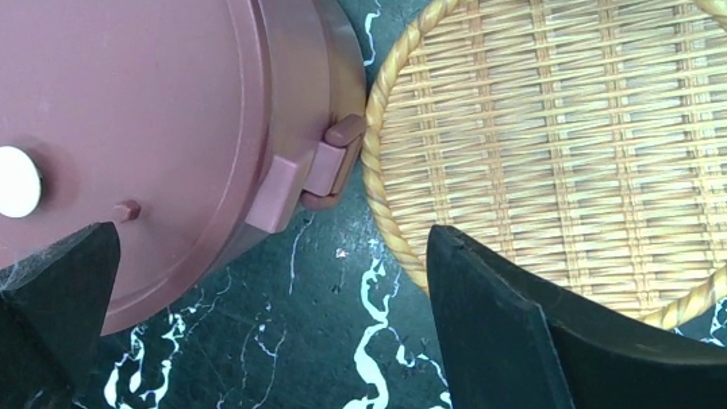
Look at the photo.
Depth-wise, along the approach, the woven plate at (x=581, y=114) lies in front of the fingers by 4.1in.
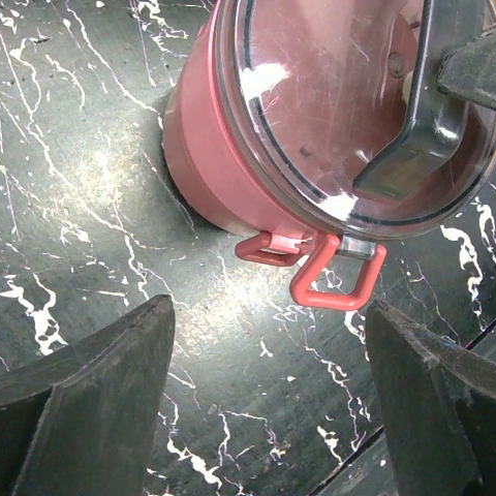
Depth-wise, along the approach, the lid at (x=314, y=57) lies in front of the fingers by 3.5in.
